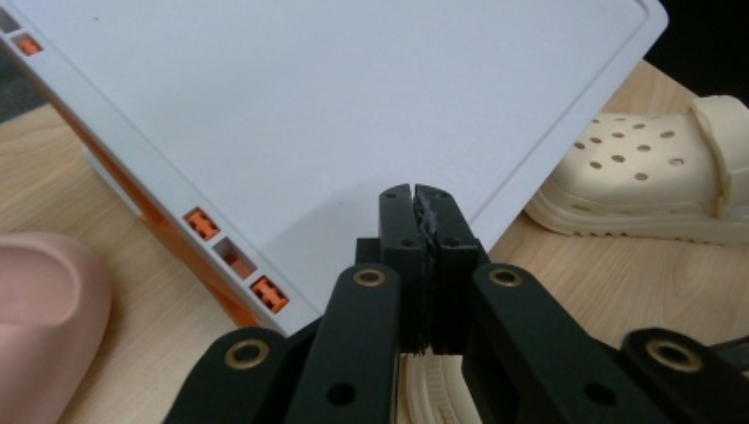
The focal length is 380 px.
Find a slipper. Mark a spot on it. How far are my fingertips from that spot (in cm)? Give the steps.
Where the fingertips would meet: pixel (408, 219), depth ≈ 11.2 cm
Slipper: pixel (649, 181), depth ≈ 28.6 cm
Forward = object depth - fingertip depth = 28.6 - 11.2 = 17.4 cm
Right of the fingertips ≈ 19.6 cm
Down from the fingertips ≈ -2.5 cm
Total distance = sqrt(forward^2 + right^2 + down^2) = sqrt(17.4^2 + 19.6^2 + (-2.5)^2) = 26.3 cm
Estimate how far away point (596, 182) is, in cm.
28.4
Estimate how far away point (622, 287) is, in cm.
31.7
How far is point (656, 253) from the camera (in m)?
0.340
